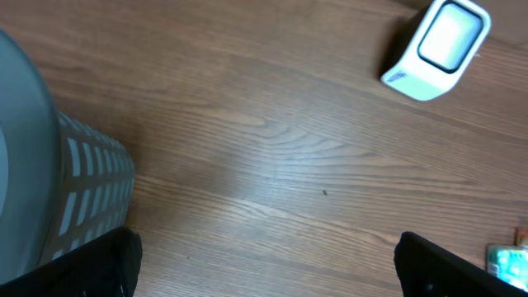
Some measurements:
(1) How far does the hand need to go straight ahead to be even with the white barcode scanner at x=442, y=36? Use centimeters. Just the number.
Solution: 32.7
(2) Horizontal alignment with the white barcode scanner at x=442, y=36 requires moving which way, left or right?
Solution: right
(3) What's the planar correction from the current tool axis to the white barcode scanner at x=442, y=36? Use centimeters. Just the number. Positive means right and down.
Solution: 24.5, -5.1
